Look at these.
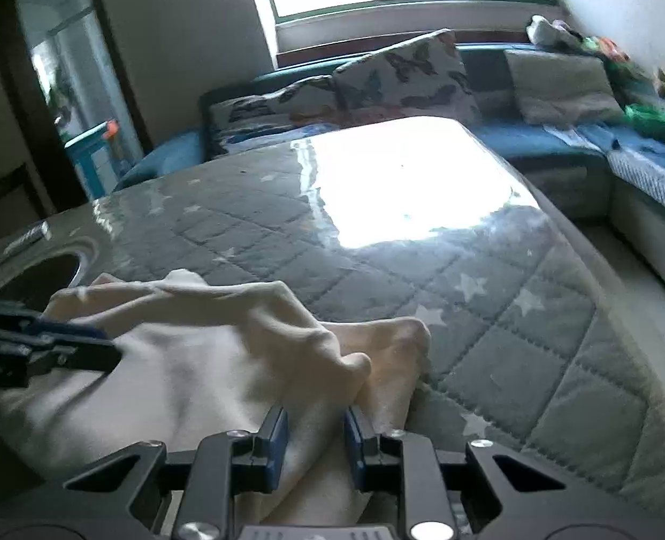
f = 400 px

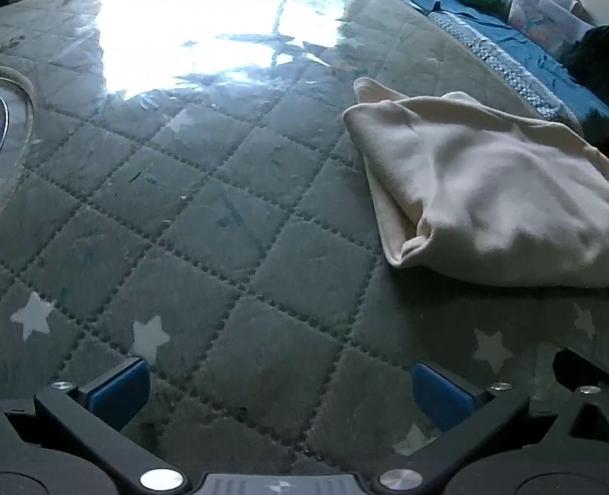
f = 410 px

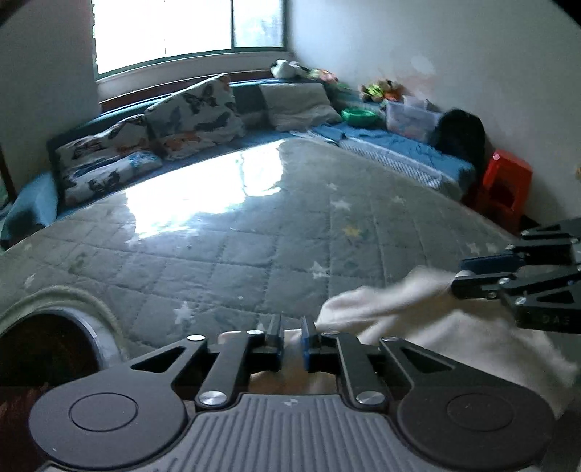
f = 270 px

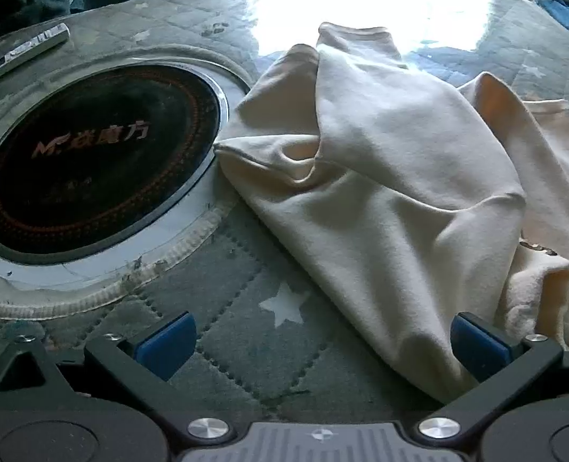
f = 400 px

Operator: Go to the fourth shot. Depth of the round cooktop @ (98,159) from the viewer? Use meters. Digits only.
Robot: 0.29
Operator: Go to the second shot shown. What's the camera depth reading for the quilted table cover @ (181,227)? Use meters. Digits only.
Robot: 0.20
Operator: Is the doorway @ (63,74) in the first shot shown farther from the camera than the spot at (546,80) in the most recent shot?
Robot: yes
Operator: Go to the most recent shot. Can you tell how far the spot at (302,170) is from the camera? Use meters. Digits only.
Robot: 0.23
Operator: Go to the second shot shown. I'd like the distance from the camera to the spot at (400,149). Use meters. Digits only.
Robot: 0.23
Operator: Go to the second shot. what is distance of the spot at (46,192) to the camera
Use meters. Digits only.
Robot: 0.20
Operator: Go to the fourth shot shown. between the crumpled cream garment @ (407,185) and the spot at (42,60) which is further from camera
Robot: spot at (42,60)
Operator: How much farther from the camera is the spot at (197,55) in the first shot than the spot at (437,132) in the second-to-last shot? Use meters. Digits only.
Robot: 0.33
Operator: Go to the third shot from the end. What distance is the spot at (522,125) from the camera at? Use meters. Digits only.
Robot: 0.29
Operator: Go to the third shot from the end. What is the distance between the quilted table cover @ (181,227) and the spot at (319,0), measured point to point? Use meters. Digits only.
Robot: 0.39
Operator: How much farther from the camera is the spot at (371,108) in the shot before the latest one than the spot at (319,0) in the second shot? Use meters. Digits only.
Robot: 1.54
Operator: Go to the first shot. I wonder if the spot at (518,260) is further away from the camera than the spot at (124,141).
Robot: no
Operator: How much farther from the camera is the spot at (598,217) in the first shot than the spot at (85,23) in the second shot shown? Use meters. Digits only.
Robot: 1.14
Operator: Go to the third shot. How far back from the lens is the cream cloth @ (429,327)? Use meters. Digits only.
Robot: 0.19
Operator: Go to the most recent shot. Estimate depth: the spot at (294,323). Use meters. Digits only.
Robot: 0.20
